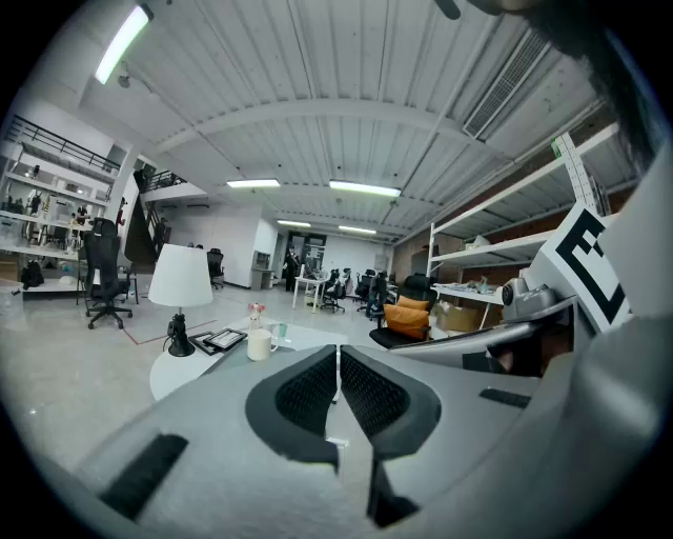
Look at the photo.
Operator: What is the distance between the camera and the surface at (311, 126), in m? Answer in JSON.
Robot: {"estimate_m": 1.69}
Operator: What is the distance between the camera and the surface at (470, 182), in m? Answer in JSON.
Robot: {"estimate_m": 2.03}
Operator: What is the distance between the camera and the surface at (208, 224), in m? Answer in JSON.
Robot: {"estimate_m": 4.39}
Operator: What is the distance between the camera and the cup located at (258, 342), in m? Answer in JSON.
Robot: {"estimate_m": 0.47}
Operator: What is the distance between the camera and the surface at (446, 264), in m? Answer in JSON.
Robot: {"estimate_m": 2.24}
Operator: What is the distance between the camera and the surface at (408, 304), in m? Answer in JSON.
Robot: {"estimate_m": 1.69}
Operator: I want to know how far the surface at (192, 328) is from the camera. In m, please. Answer in JSON.
Robot: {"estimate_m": 1.56}
Operator: How much distance lies between the surface at (408, 304) and the cup located at (258, 342), point to point, in m? Answer in JSON.
Robot: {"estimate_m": 1.65}
